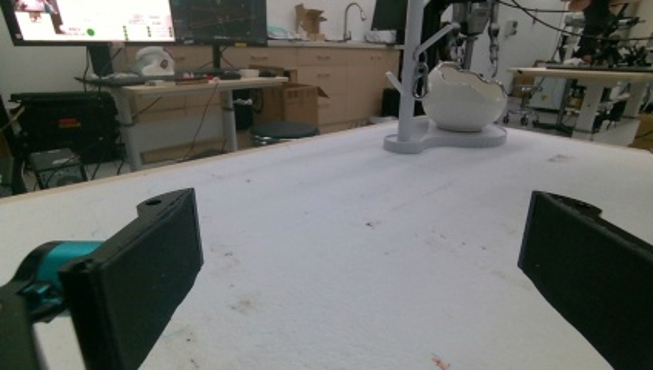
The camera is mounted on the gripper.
Question: Please determine whether the spot at pixel (609, 309) is closer to the camera than the spot at pixel (393, 107).
Answer: Yes.

Question: Is the distance from the camera to the spot at pixel (184, 67) greater than the distance to the spot at pixel (595, 238)?
Answer: Yes.

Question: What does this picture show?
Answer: It shows a gripper's view across a smudged white table towards a white bowl on a grey stand, with a cluttered lab or workshop behind.

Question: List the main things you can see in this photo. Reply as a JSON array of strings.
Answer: ["white tabletop", "black gripper fingers", "white bowl with a wavy rim", "grey stand", "monitors", "desk", "stool", "cardboard boxes", "cabinets with drawers", "faucet"]

Question: Pick the nearer of the spot at pixel (339, 110) and the white bowl seen at (462, 96).
Answer: The white bowl seen at (462, 96).

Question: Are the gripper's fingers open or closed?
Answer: The gripper's fingers are open, with a wide gap between them.

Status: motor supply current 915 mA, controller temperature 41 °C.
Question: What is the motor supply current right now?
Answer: The motor supply current is 915 mA.

Question: How far back from the lens is the spot at pixel (139, 105)? Give it in metres.
Answer: 1.75 m.

